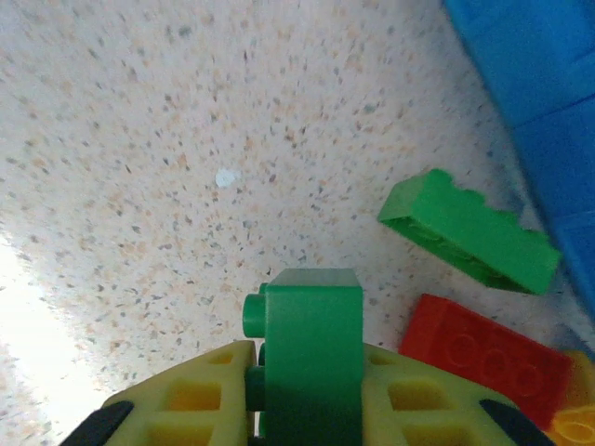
If the long green lego at column 469, row 232 were pushed directly away from the centre of the photo, which way would it move in the image, left or right? Format: JSON
Answer: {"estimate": "right"}
Would shifting the long green lego at column 469, row 232 a little to the right in the picture bring it closer to the small green lego at column 311, row 339 there? Format: JSON
Answer: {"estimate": "no"}
To grab the red lego at column 483, row 358 from the side while staying clear of the small green lego at column 311, row 339, approach from its left or right side, camera's view? Format: JSON
Answer: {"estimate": "right"}
If a waterline drawn on the image rose steadily from its bottom edge, which of the long green lego at column 469, row 232 or the small green lego at column 311, row 339 would it reach last? Format: JSON
Answer: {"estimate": "the long green lego"}
